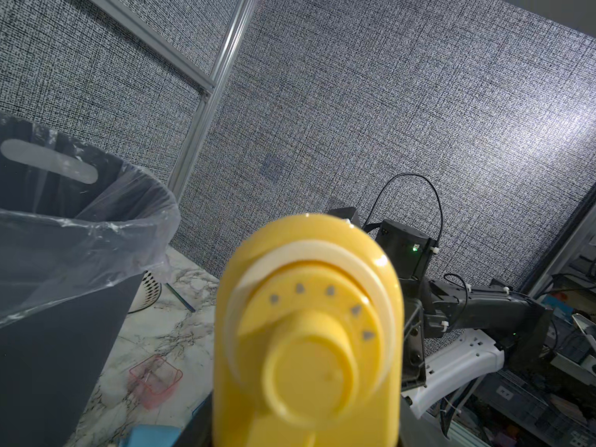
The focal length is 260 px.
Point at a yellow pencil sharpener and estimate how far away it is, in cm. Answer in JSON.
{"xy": [309, 331], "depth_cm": 5.4}
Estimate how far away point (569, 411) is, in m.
1.43
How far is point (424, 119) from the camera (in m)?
0.65
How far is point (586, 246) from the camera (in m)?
0.57
